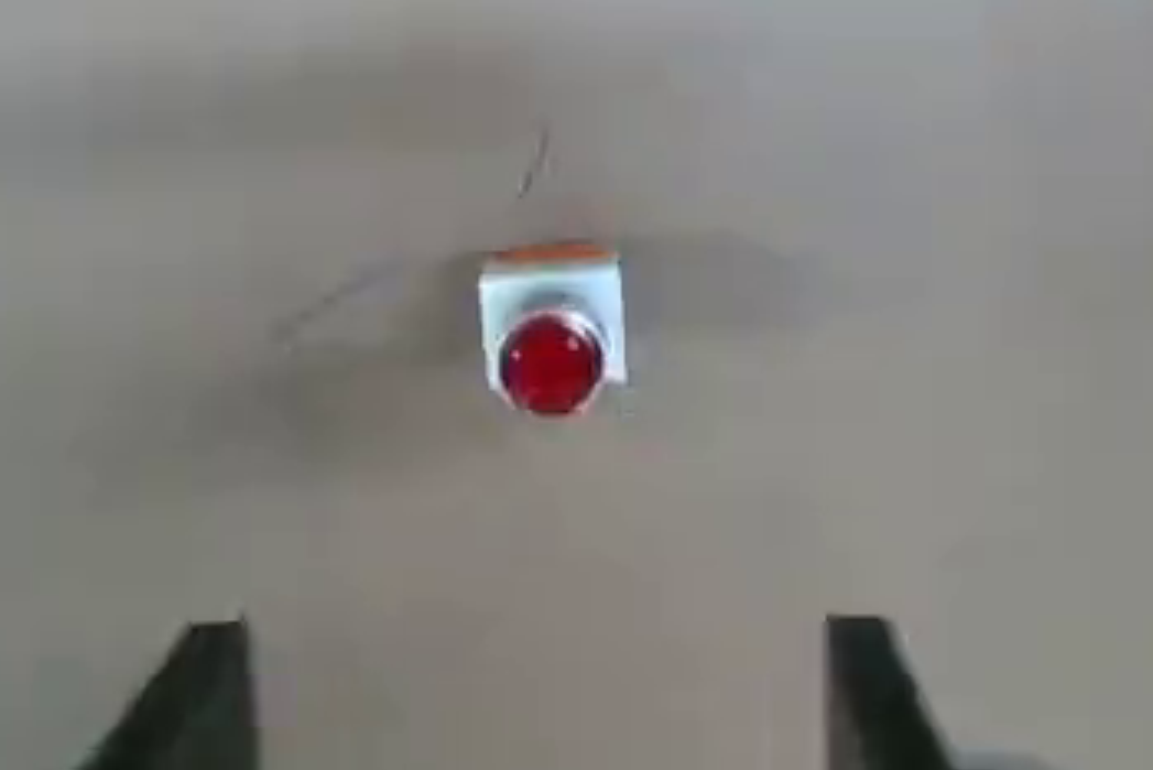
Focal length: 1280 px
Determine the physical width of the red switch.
about 2.4 cm
